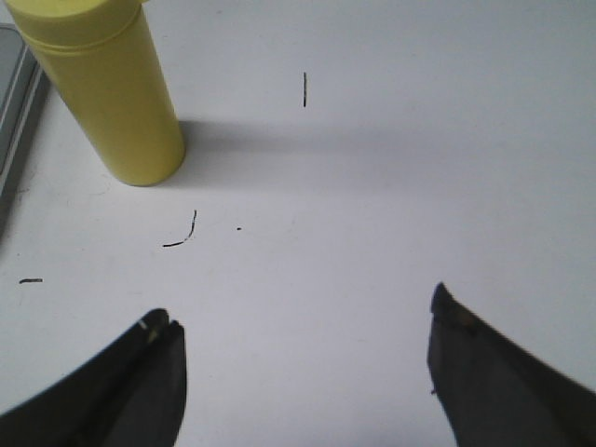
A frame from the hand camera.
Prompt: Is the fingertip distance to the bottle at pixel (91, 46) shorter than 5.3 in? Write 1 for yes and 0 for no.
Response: 0

